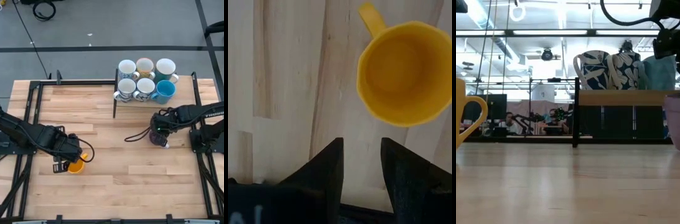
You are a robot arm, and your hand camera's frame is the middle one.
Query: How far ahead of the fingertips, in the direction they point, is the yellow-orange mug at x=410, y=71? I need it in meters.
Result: 0.164
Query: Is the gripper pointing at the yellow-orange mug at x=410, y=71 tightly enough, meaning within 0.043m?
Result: no
